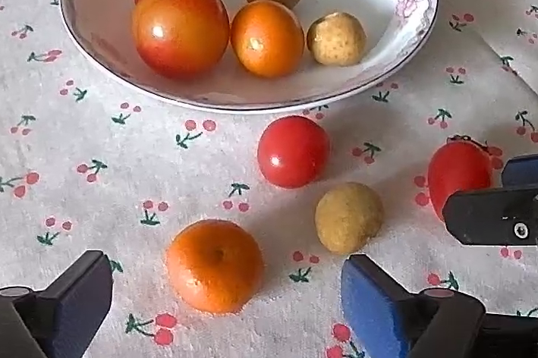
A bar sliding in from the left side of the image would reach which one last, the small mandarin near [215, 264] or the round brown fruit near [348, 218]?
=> The round brown fruit
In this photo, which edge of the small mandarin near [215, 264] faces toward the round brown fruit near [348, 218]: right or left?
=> Right
